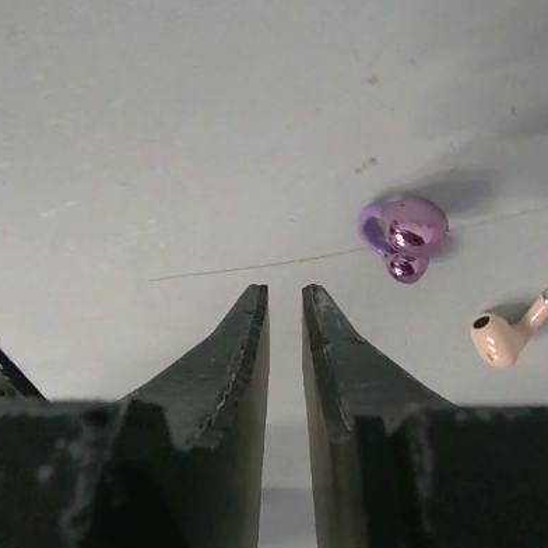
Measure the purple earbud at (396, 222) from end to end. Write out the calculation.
True size ≈ 2.2 cm
Edge pixels: (377, 203), (429, 255)
Size in the image = sqrt((429 - 377)^2 + (255 - 203)^2) = 74 px
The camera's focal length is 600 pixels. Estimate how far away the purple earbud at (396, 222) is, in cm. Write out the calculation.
Depth = focal length * true size / size in the image = 600 * 2.2 / 74 = 17.8 cm
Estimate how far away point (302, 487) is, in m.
0.295
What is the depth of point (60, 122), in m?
0.184
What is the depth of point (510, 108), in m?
0.155
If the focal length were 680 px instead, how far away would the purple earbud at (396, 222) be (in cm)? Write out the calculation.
Depth = focal length * true size / size in the image = 680 * 2.2 / 74 = 20.2 cm
